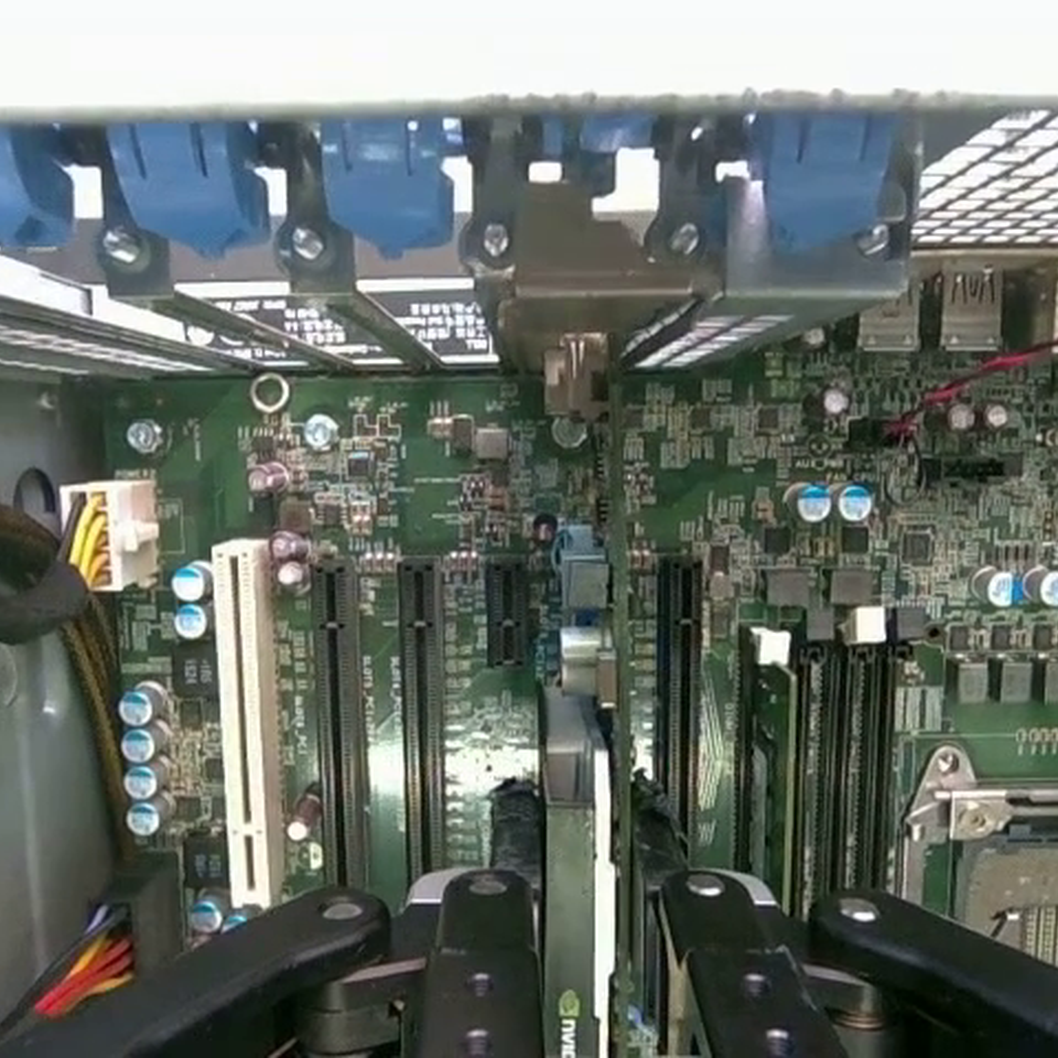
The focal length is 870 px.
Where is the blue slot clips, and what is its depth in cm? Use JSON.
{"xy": [389, 177], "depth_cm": 8.1}
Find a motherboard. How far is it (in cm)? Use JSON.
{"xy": [884, 552], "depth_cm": 20.7}
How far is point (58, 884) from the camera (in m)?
0.194
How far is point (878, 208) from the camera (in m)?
0.093
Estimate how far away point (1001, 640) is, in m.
0.208
